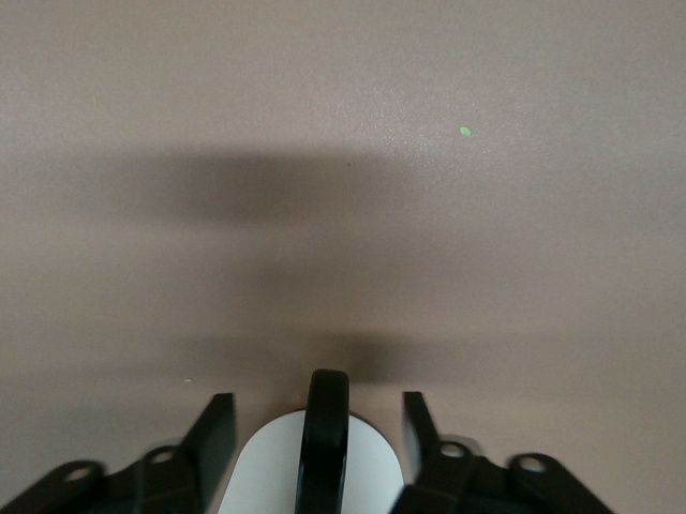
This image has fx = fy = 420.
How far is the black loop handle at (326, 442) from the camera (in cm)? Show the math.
True size ≈ 1.8 cm
Edge pixels: (301, 440), (348, 445)
Size in the image = √((348 − 301)² + (445 − 440)²) = 47 px
Depth = focal length × true size / size in the image = 420 × 1.8 / 47 = 16.1 cm
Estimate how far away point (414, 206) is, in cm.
18.9
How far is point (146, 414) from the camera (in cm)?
21.5
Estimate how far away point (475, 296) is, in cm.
19.8
